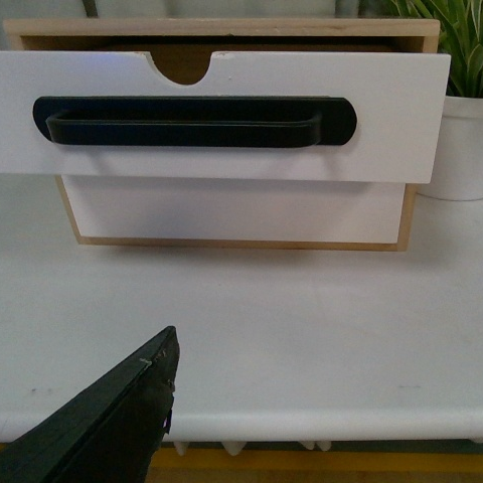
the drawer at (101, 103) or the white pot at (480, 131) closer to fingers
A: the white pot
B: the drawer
B
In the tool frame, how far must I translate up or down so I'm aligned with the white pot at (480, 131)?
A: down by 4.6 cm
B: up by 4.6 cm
A
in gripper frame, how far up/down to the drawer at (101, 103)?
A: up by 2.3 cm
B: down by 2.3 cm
A
